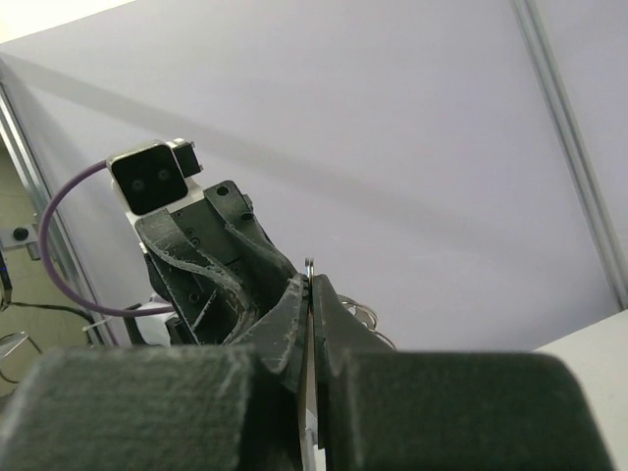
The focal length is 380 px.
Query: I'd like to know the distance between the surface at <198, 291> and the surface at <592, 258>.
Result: About 884 mm.
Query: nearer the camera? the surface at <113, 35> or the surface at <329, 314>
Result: The surface at <329, 314>.
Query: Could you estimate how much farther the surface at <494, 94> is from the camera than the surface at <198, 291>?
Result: About 554 mm.
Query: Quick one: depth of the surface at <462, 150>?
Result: About 780 mm.
